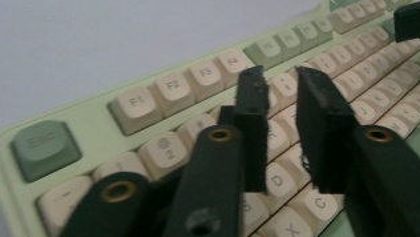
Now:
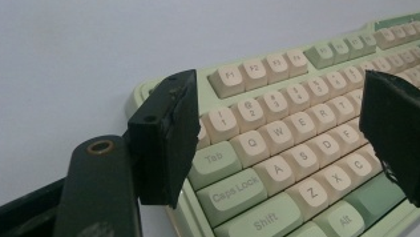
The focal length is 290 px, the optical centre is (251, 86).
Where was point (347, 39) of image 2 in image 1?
[297, 27]
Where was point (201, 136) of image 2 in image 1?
hidden
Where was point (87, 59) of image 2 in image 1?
out of view
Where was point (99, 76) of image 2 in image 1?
out of view
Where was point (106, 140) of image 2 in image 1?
on the gripper
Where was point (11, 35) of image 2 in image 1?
out of view
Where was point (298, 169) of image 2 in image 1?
hidden
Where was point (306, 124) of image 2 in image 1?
hidden
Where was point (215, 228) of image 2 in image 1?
out of view
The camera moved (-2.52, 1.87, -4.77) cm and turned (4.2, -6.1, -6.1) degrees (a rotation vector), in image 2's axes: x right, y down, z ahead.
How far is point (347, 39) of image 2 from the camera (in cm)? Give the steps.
Match in image 1: (297, 27)
Lens distortion: small
With the camera's turn undone = (297, 27) rotated by (-4.2, 6.1, 6.1) degrees = (334, 55)
Shift in y = 55 - 39 = 16 px
Pixels from centre = 55 - 86 = -31 px
Depth = (focal length * move down - pixels from centre * move ahead) / shift = (290 * 1.87 - (-31) * (-4.77)) / 16 = (542.3 - 147.87) / 16 = 394.43 / 16 = 24.7 cm
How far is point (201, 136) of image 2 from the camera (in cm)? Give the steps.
Match in image 1: hidden, so can't triangulate
Depth: about 15.1 cm
